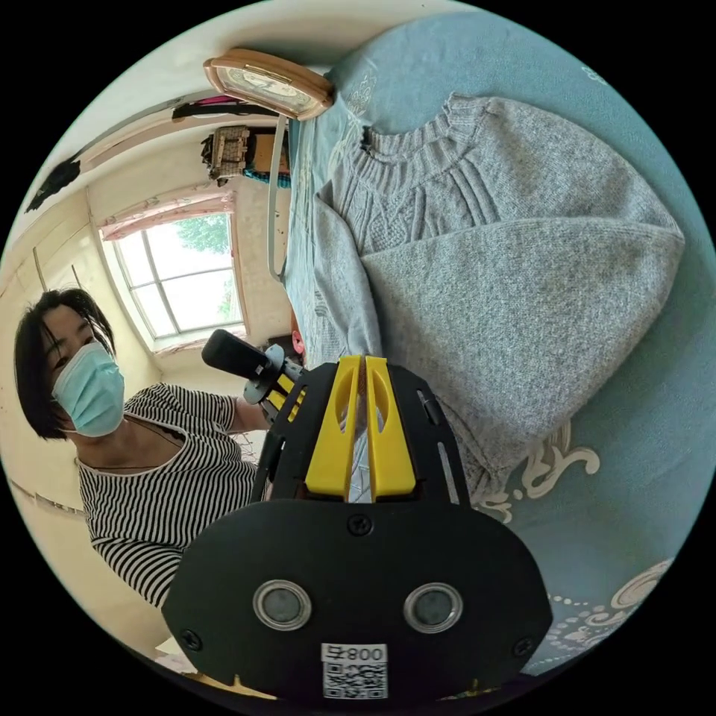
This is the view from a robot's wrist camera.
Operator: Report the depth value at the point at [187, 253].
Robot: 115.5 inches from the camera.
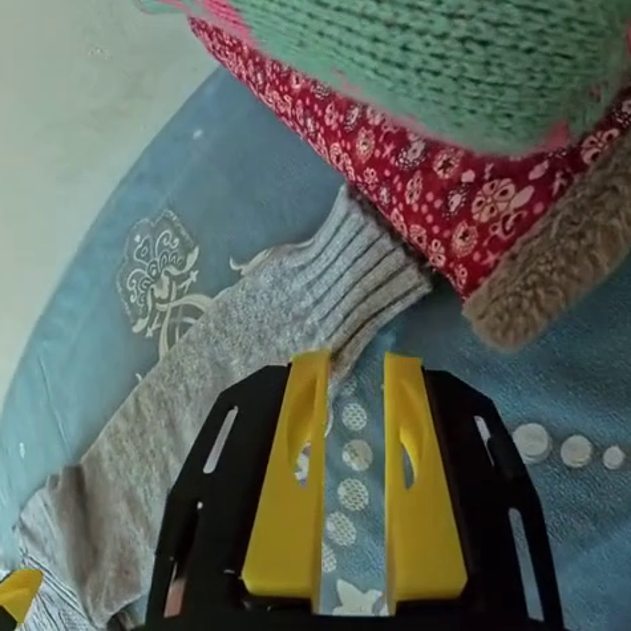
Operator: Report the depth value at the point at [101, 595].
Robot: 15.7 inches from the camera.
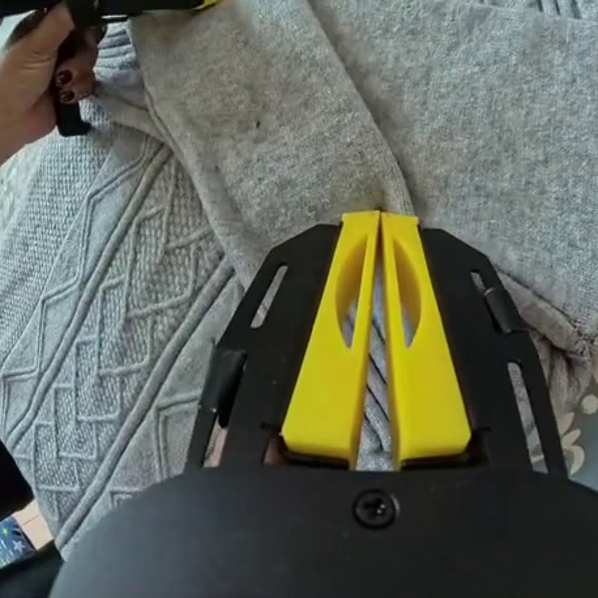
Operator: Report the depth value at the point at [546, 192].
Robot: 7.5 inches from the camera.
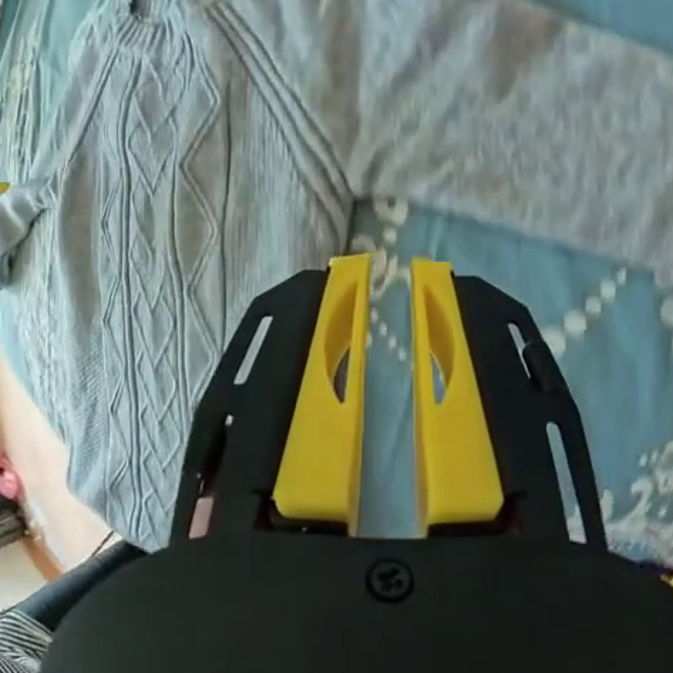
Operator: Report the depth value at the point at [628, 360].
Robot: 12.1 inches from the camera.
